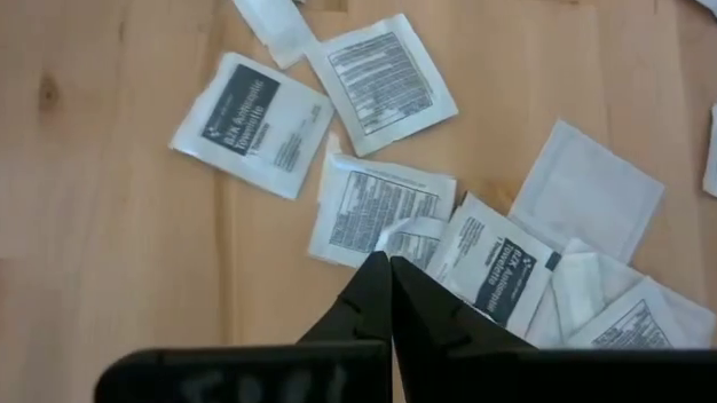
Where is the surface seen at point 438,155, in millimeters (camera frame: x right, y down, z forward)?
(37, -22, 174)

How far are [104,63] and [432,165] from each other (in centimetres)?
15.0

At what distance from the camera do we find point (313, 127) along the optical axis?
16.5cm

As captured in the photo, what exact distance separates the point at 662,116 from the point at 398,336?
0.196 m

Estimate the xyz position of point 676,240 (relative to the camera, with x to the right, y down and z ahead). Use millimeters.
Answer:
(160, 20, 184)

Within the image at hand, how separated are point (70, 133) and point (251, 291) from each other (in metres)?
0.100

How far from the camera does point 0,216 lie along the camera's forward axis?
14.7cm

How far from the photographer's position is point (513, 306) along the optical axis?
0.167 metres

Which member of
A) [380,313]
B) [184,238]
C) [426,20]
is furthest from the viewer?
[426,20]

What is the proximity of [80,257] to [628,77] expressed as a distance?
0.271 metres

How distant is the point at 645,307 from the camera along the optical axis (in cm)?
17.6

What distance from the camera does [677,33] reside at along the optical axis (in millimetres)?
197

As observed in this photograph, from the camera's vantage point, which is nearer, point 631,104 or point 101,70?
point 101,70

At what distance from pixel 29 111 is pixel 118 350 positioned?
0.105 m

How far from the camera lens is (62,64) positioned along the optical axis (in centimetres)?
15.6

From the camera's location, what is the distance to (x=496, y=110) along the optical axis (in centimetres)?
17.9

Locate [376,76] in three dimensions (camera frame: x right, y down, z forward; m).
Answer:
(0.008, -0.058, 0.171)

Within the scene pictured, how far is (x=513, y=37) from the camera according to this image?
7.26 inches

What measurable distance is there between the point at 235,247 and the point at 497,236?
0.383 feet

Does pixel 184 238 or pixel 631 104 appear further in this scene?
pixel 631 104

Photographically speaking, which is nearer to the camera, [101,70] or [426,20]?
[101,70]

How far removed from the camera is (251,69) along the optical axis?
0.538ft

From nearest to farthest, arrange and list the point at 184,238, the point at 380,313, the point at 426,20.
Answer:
the point at 380,313, the point at 184,238, the point at 426,20
